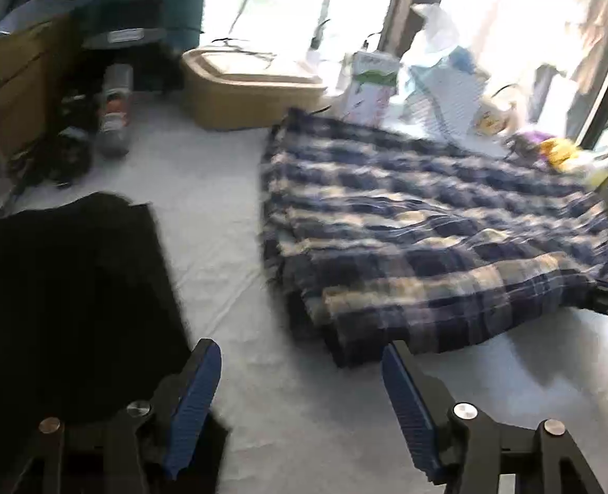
### From this vantage point, how far off is the spot at x=323, y=490 in centimeters? Just the number.
10.9

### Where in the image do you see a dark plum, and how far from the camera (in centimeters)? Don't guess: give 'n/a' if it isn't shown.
n/a

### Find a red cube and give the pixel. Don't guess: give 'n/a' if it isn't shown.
n/a

